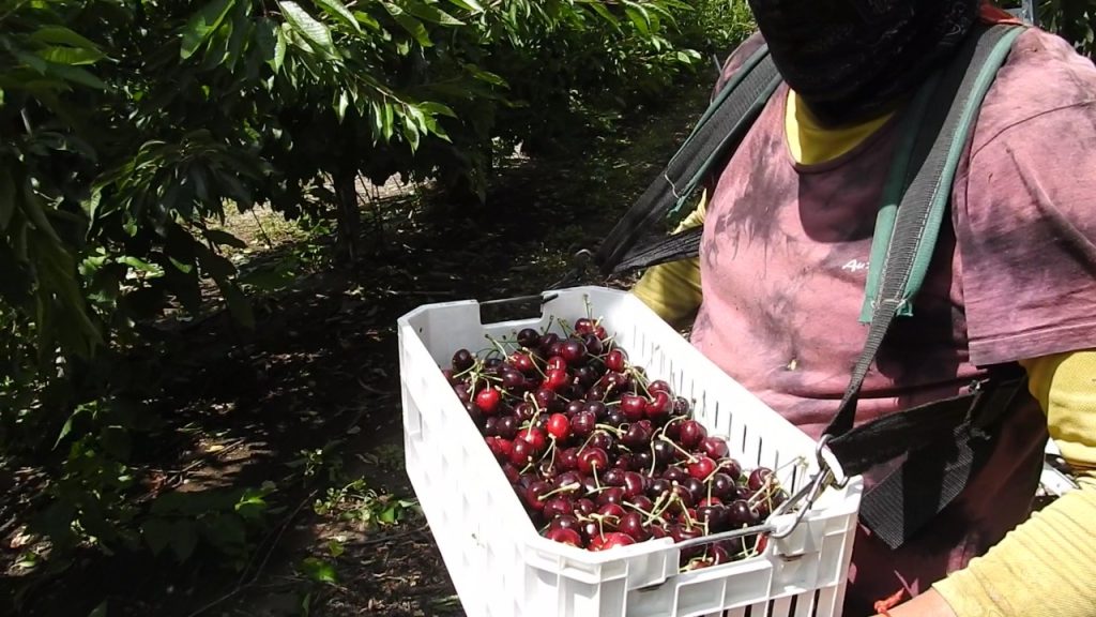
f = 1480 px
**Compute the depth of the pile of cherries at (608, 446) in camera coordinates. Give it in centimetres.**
147.5

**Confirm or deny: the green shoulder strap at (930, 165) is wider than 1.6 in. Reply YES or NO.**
YES.

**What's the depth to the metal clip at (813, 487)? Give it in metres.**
1.181

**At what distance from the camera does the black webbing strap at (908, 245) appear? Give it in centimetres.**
127.3

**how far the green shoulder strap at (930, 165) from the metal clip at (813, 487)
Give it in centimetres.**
31.2

